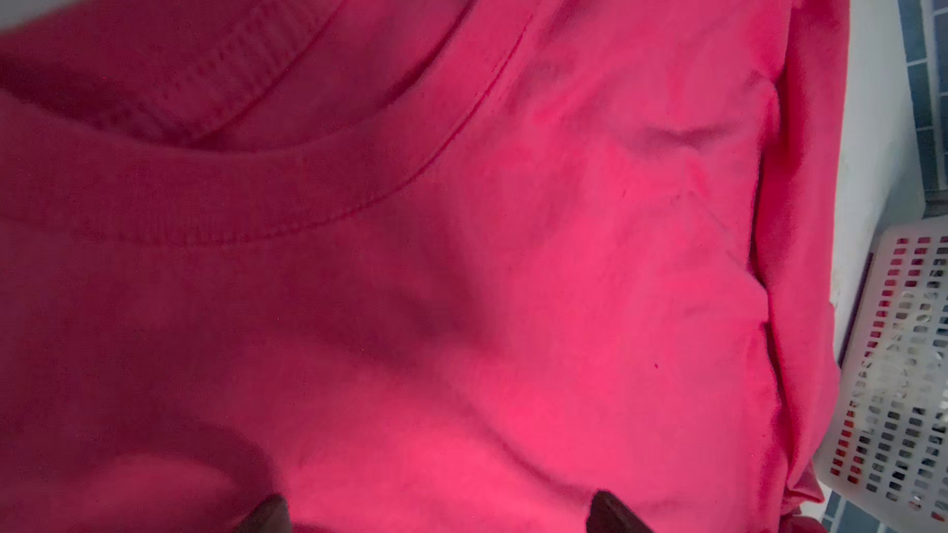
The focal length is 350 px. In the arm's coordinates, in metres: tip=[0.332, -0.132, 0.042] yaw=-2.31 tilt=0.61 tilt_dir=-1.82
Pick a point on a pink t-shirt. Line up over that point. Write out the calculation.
Pink t-shirt: pixel (391, 240)
Spot straight below the gripper: (395, 463)
Offset right in the picture ~ 0.002 m
Offset up in the picture ~ 0.066 m
Picture right, in the arm's axes = (cos(yaw), sin(yaw)) = (cos(-2.31), sin(-2.31)) = (-0.674, -0.739)
Picture up, in the arm's axes = (-sin(yaw), cos(yaw)) = (0.739, -0.674)
Move = offset right * picture right + offset up * picture up = 0.002 * (-0.674, -0.739) + 0.066 * (0.739, -0.674) = (0.047, -0.046) m
Goal = tip + move = (0.332, -0.132) + (0.047, -0.046) = (0.379, -0.178) m
Distance to move = sqrt(0.047**2 + (-0.046)**2) = 0.066 m
Lined up before moving (within 0.02 m)? 0.066 >= 0.02, so no
